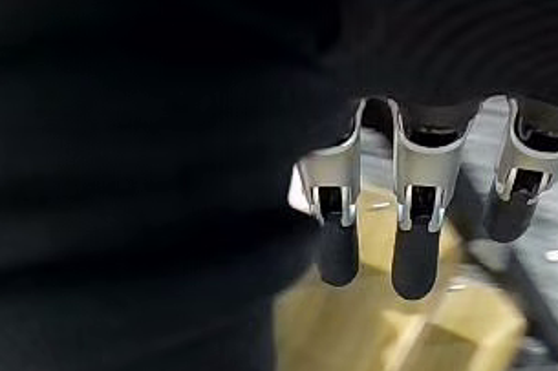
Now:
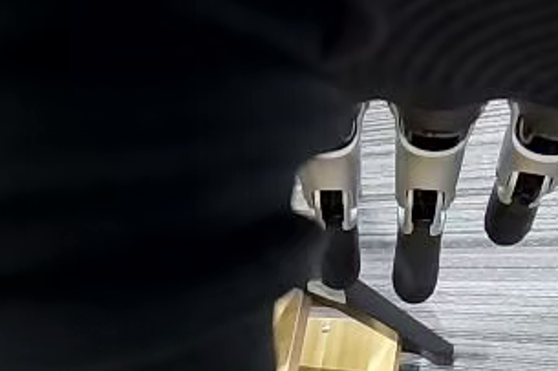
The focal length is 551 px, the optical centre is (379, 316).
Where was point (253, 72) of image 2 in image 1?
on the gripper
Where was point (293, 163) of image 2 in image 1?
on the gripper
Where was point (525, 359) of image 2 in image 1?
out of view
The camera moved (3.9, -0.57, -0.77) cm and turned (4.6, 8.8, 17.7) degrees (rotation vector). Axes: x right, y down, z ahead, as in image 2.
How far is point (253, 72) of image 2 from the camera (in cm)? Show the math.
In image 1: it moves with the camera, so can't triangulate
Depth by eye ≈ 4.6 cm
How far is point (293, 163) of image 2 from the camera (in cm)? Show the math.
In image 1: it moves with the camera, so can't triangulate
Depth by eye ≈ 5.4 cm
